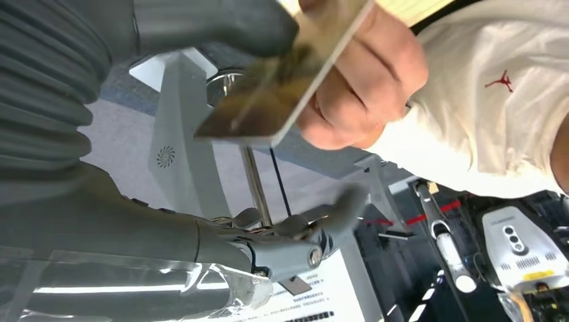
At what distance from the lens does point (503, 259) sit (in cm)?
135.5

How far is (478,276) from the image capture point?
1469 mm

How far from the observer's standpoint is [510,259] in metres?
1.333

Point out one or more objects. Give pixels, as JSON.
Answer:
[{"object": "ID card", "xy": [282, 81]}]

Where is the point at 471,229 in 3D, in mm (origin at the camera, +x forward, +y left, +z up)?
(1486, -975, -338)

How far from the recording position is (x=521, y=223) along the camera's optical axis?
130.0 centimetres

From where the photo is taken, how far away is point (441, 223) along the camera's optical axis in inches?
62.14

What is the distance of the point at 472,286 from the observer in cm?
142.7

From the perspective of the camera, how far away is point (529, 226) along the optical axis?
4.186 ft

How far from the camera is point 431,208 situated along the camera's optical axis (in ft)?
5.473
